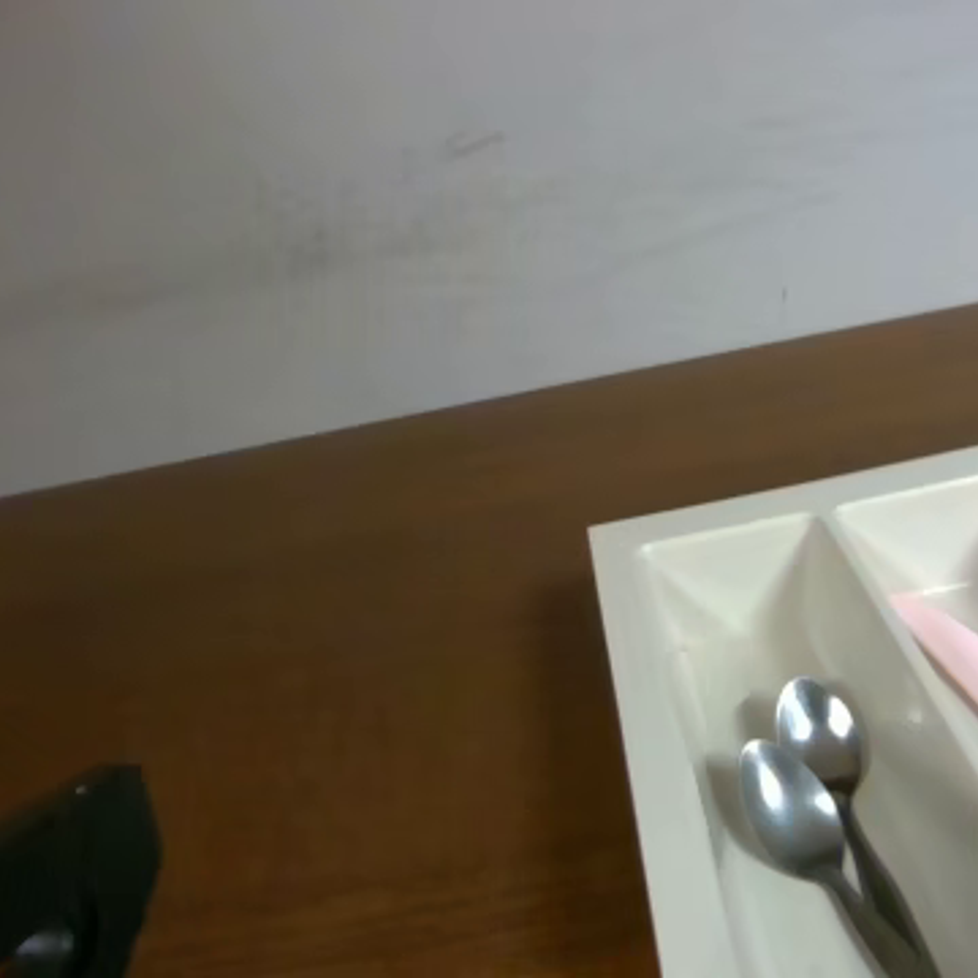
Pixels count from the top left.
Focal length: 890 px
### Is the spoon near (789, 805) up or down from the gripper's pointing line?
To aim directly at the spoon near (789, 805), the end effector must shift, in its own frame, down.

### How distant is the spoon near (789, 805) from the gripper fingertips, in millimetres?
The fingertips are 193 mm from the spoon near (789, 805).

